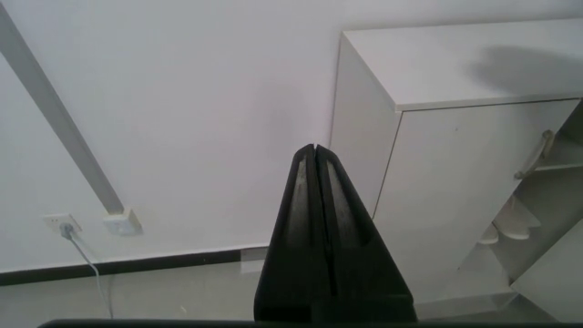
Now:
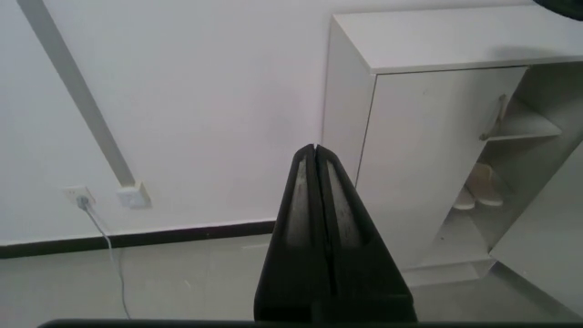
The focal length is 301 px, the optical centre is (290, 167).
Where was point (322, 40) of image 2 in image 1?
[330, 58]
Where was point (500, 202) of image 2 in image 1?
[526, 236]
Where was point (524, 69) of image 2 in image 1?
[576, 102]
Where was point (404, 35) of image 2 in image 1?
[428, 58]
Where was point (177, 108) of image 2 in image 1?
[168, 132]
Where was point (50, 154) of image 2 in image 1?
[28, 181]
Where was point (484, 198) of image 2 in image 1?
[509, 232]
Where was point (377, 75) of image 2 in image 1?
[403, 112]
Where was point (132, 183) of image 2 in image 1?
[120, 210]
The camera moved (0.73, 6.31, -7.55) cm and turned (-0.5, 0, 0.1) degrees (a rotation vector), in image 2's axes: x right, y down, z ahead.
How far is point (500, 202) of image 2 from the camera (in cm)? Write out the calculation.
In image 1: (526, 236)
Lens distortion: small
Corrected for the turn = (526, 236) rotated by (0.5, 0, -0.1) degrees = (526, 233)
Disparity in y = 233 - 202 = 31 px
Pixels from centre = 233 - 167 = 66 px
Depth = (focal length × move down - pixels from centre × move ahead) / disparity = (301 × 6.31 - 66 × (-7.55)) / 31 = (1899.31 - (-498.3)) / 31 = 2397.61 / 31 = 77.3 cm
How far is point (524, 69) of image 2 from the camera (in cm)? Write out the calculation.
In image 1: (576, 102)
Lens distortion: small
Corrected for the turn = (576, 102) rotated by (0.5, 0, -0.1) degrees = (576, 99)
Disparity in x = 576 - 524 = 52 px
Pixels from centre = 576 - 290 = 286 px
Depth = (focal length × move right - pixels from centre × move ahead) / disparity = (301 × 0.73 - 286 × (-7.55)) / 52 = (219.73 - (-2159.3)) / 52 = 2379.03 / 52 = 45.8 cm
